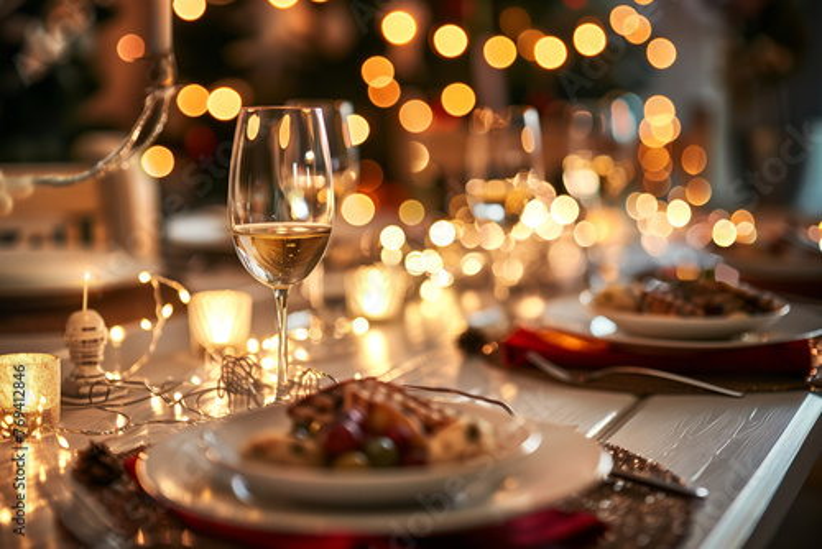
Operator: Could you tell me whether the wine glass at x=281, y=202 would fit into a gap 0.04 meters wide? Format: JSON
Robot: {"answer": false}
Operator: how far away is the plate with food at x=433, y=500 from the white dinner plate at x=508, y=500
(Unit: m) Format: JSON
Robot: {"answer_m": 0.044}
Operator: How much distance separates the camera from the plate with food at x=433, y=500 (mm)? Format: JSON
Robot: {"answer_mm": 836}
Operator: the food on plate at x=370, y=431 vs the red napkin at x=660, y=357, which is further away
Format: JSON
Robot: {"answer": "red napkin"}
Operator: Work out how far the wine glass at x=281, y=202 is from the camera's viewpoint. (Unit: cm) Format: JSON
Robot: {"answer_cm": 110.1}
